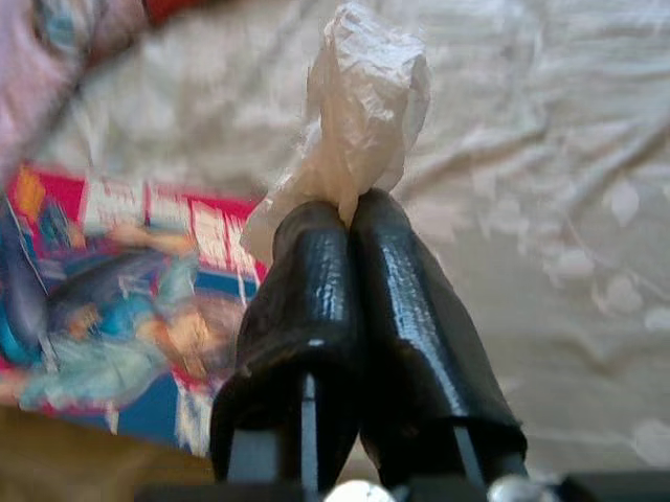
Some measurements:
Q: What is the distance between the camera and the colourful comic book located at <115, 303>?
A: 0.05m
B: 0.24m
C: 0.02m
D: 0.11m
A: B
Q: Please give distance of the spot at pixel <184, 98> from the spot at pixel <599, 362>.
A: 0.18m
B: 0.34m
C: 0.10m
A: B
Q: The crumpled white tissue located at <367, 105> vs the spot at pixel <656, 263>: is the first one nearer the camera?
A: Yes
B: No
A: A
